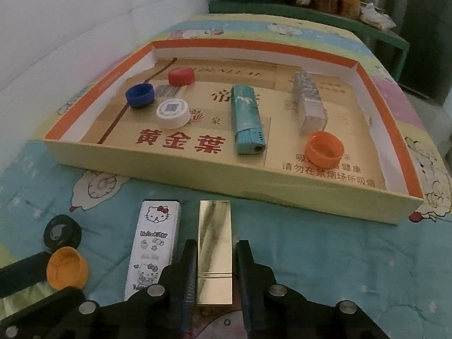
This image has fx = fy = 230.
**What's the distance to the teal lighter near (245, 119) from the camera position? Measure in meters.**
about 0.175 m

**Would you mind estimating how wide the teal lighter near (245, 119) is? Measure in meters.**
about 0.023 m

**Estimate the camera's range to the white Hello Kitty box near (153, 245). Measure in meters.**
about 0.122 m

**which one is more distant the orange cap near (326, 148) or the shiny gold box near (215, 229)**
the orange cap

